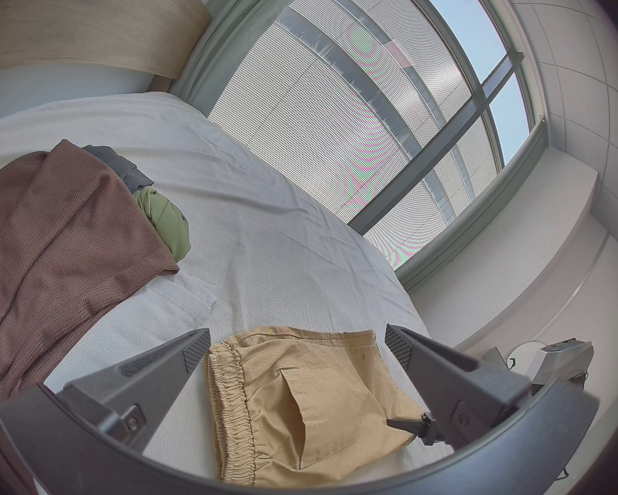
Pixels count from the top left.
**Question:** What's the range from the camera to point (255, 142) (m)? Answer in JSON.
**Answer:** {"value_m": 1.033}

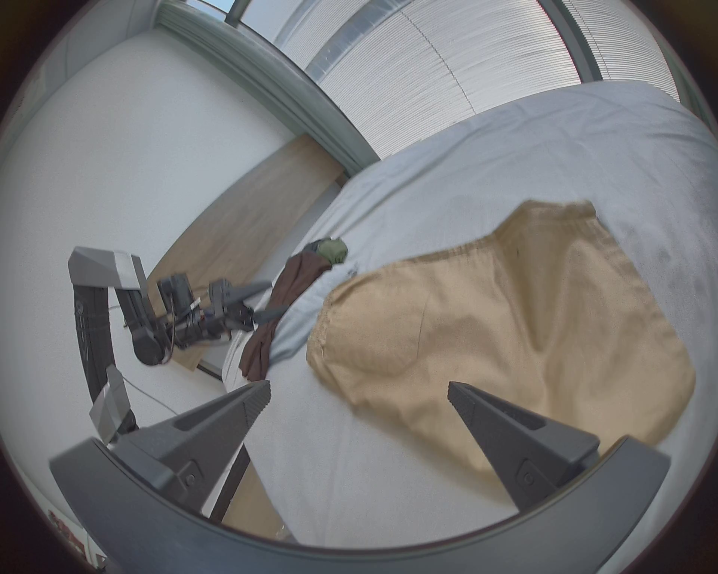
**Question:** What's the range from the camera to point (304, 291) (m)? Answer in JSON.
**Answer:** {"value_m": 0.477}

